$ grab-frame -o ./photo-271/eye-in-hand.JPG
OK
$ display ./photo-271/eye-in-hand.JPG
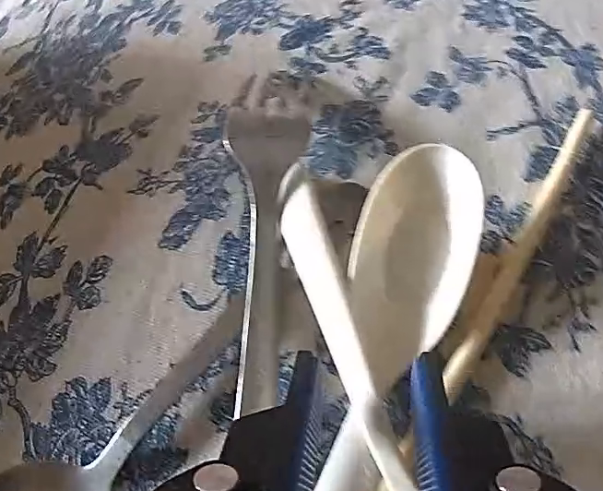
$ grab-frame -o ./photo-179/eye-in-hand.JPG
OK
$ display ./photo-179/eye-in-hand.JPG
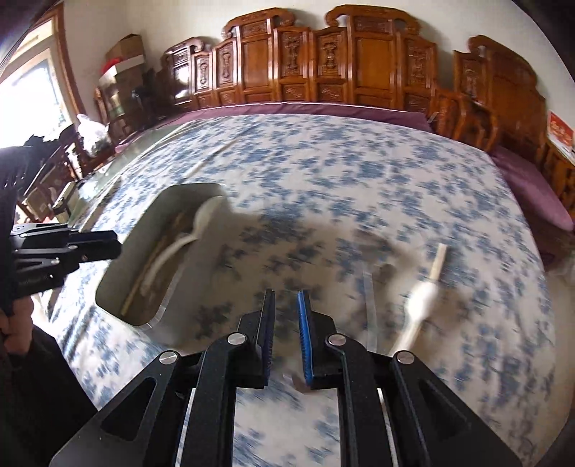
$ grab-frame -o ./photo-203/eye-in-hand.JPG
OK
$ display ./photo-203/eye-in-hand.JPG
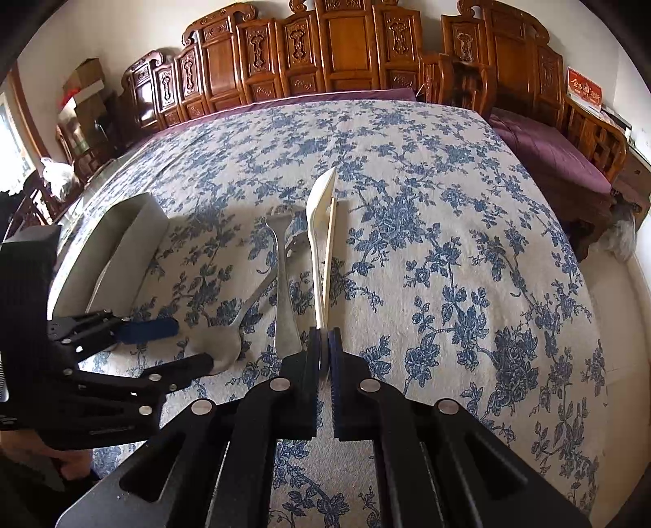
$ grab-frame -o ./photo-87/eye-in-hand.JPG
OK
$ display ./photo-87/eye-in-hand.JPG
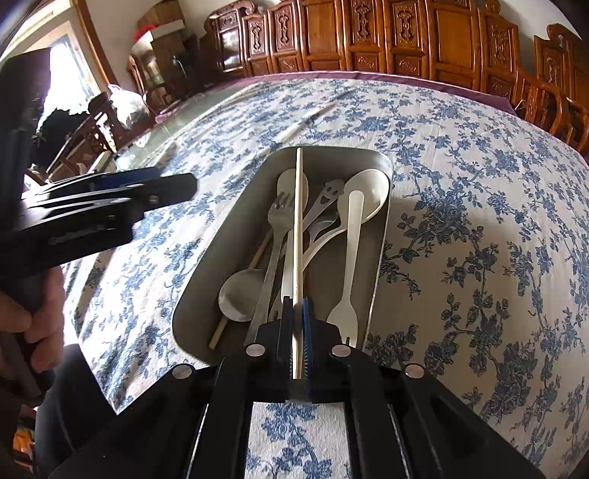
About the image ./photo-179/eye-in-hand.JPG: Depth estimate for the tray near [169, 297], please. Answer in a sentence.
The camera is 17.5 cm from the tray near [169, 297].

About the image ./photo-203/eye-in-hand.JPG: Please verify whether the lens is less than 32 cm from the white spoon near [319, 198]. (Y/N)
Y

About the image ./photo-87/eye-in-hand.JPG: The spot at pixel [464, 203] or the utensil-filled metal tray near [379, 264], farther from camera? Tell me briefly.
Farther: the spot at pixel [464, 203]

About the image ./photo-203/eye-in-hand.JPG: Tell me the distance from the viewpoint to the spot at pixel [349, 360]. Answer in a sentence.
That's 9.5 cm.

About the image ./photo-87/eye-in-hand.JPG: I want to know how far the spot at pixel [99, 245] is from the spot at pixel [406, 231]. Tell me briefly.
roughly 22.8 cm

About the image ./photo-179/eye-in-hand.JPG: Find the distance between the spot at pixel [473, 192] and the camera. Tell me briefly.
Around 29.9 cm.

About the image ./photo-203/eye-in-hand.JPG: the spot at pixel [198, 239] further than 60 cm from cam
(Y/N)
N

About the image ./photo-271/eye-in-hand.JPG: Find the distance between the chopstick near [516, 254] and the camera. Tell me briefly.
Approximately 15.4 cm.

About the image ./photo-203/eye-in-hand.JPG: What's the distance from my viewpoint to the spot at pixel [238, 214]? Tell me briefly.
Approximately 28.1 cm.

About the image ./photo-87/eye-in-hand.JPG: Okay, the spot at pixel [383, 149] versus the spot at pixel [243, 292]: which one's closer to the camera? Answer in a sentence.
The spot at pixel [243, 292] sits closer.

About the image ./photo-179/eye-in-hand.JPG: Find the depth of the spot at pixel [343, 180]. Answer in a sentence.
I'd estimate 34.3 cm.

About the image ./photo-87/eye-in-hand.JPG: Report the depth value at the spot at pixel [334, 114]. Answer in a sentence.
The depth is 38.4 cm.

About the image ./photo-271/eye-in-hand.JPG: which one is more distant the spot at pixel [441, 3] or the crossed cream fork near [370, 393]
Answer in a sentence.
The spot at pixel [441, 3] sits farther back.

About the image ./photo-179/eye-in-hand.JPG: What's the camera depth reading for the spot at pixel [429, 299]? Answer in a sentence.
The spot at pixel [429, 299] sits about 18.5 cm away.

